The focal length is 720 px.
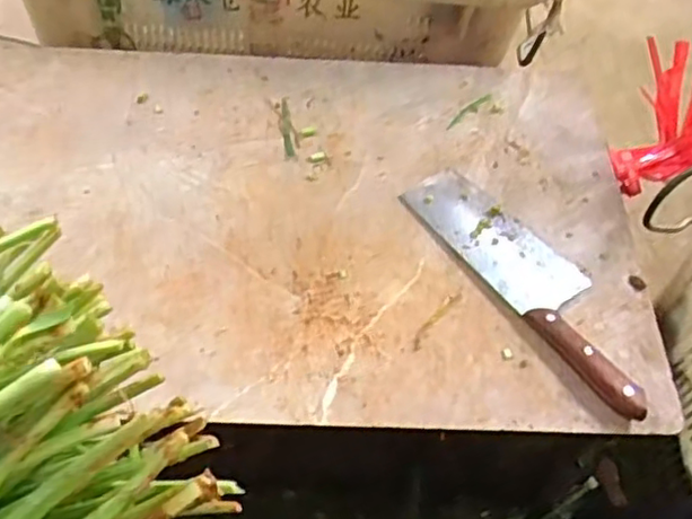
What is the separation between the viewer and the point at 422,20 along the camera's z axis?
33.37 inches

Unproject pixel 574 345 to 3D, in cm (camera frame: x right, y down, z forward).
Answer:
(19.0, 7.2, 61.4)

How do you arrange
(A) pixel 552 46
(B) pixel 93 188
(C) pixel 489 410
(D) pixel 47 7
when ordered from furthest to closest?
(A) pixel 552 46
(D) pixel 47 7
(B) pixel 93 188
(C) pixel 489 410

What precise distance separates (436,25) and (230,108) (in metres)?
0.276

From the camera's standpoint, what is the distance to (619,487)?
0.890m

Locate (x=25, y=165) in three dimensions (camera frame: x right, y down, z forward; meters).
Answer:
(-0.308, -0.091, 0.679)

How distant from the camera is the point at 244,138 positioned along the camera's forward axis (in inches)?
28.36

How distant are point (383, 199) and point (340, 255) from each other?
78 mm

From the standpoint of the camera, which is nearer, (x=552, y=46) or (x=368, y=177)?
(x=368, y=177)

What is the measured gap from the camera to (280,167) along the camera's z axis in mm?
706

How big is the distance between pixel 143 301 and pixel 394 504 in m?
0.370

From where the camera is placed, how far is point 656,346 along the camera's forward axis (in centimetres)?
63.8

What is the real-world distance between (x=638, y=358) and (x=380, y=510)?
33.4 centimetres

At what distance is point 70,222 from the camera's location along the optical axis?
653 millimetres

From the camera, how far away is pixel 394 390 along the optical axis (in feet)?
1.963

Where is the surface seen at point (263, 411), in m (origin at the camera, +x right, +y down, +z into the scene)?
(-0.066, 0.121, 0.575)

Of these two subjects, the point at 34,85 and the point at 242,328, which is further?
the point at 34,85

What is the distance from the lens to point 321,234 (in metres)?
0.671

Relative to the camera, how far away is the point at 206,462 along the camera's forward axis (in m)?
0.694

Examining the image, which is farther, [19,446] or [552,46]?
[552,46]

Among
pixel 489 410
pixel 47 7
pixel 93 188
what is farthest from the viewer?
pixel 47 7

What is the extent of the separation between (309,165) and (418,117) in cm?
13.2

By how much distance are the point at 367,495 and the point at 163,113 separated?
471mm
